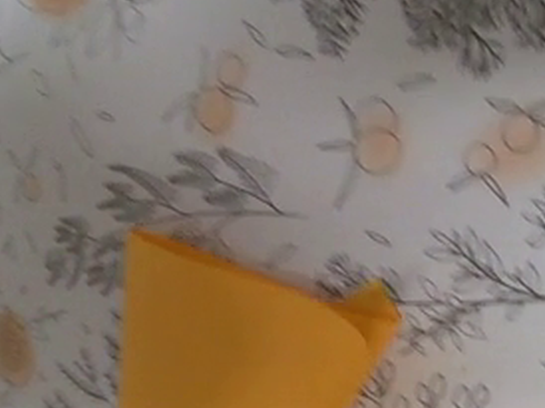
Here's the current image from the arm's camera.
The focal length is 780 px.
the spot at [50, 309] distance from the spot at [506, 200] (cm): 16.4
the spot at [44, 50] observed depth (cm): 23.1
distant one of the spot at [138, 22], the spot at [506, 200]: spot at [138, 22]
the spot at [102, 405] distance from lens (cm): 24.0
the spot at [540, 237] distance to camera (cm): 13.6
depth reading for the spot at [436, 337] (cm): 15.3
